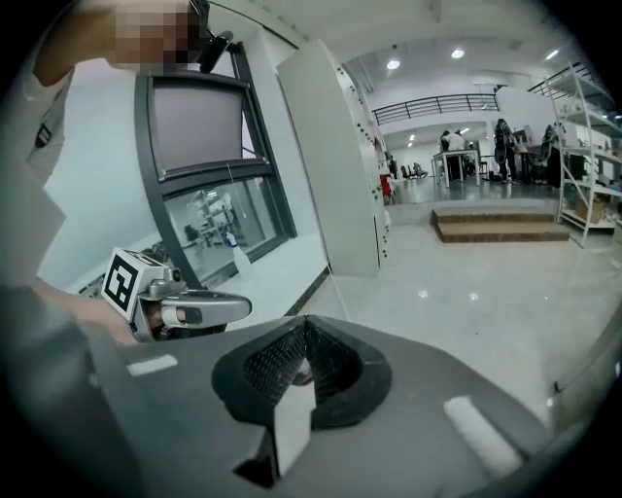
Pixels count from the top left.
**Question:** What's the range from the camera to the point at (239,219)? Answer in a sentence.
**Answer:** The camera sees the point at (239,219) at a depth of 107.7 cm.

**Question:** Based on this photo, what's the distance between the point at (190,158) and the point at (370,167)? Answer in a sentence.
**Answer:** Measured point to point, the point at (190,158) and the point at (370,167) are 127.7 cm apart.

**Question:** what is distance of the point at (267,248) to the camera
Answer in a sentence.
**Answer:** The depth at the point at (267,248) is 119.5 cm.

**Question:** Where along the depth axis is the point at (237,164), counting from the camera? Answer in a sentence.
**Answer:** The picture puts the point at (237,164) at a depth of 90.3 cm.

